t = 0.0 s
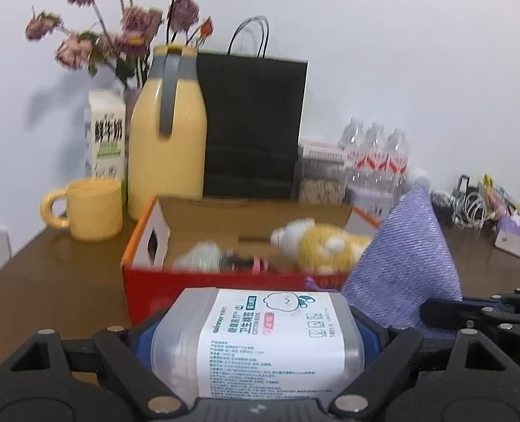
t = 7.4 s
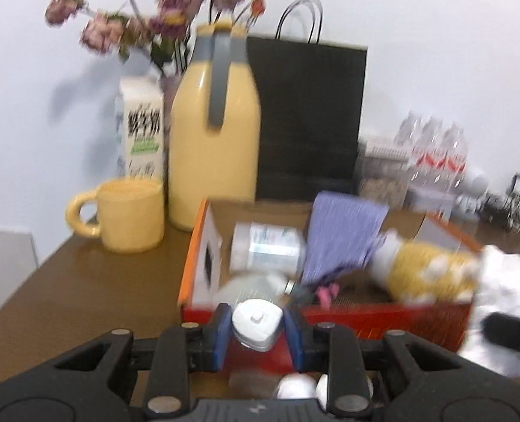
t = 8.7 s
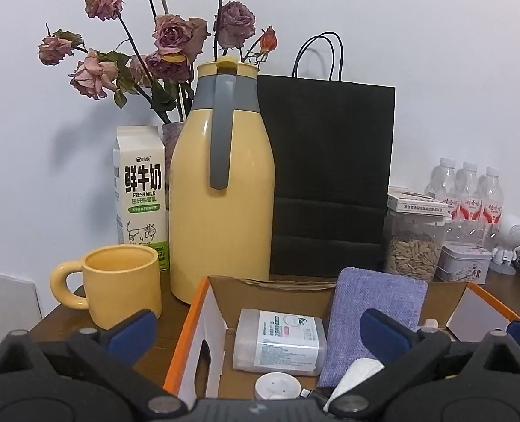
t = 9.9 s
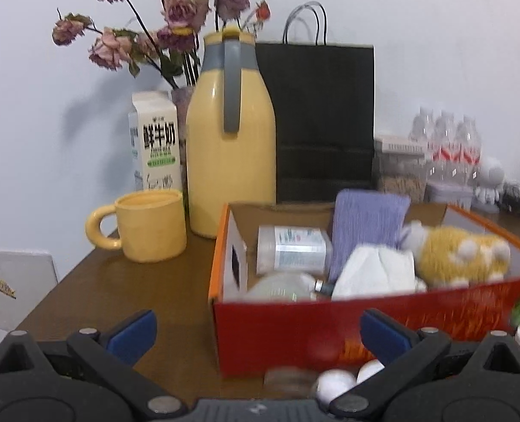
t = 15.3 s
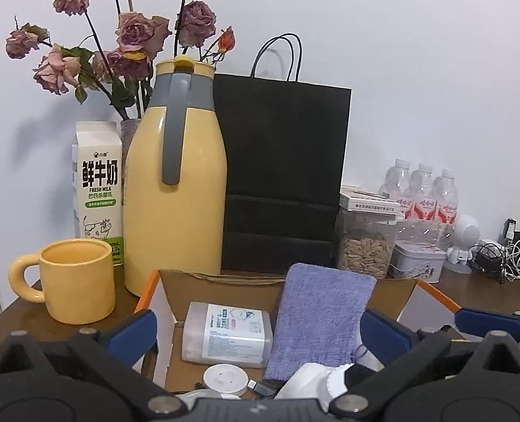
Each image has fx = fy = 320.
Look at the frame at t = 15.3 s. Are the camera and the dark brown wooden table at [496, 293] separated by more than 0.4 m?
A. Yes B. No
A
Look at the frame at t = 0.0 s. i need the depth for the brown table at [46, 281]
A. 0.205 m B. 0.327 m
B
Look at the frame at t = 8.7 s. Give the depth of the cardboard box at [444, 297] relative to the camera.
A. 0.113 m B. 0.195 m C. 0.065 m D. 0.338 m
D
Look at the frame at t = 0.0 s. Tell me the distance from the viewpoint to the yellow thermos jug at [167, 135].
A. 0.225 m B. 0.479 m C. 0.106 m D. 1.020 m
B
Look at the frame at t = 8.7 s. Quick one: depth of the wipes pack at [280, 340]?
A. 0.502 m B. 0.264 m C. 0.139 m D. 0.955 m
B
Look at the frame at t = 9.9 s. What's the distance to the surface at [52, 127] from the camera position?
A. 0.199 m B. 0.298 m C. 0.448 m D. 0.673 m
D
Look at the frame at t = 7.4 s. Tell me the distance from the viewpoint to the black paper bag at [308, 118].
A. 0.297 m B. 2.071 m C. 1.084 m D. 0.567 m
D
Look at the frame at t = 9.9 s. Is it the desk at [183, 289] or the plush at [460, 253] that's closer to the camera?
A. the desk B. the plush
B
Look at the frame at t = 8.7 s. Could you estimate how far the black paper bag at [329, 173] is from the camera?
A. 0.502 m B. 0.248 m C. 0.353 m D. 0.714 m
A
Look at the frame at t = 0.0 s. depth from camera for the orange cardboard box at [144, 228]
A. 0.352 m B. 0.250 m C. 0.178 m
A
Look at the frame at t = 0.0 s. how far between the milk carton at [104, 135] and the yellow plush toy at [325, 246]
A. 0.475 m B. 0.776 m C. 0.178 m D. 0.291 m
A
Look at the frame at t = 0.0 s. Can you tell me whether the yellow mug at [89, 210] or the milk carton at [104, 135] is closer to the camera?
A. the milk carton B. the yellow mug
B
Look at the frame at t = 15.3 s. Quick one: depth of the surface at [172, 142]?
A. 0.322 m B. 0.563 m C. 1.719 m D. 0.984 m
A
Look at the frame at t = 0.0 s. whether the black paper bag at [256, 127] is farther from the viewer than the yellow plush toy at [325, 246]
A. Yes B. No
A
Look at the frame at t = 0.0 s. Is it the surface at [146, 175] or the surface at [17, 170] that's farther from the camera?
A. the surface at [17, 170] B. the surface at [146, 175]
A
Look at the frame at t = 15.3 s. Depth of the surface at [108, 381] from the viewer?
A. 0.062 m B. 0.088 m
A
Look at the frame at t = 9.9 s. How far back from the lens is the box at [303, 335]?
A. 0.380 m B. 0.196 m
B
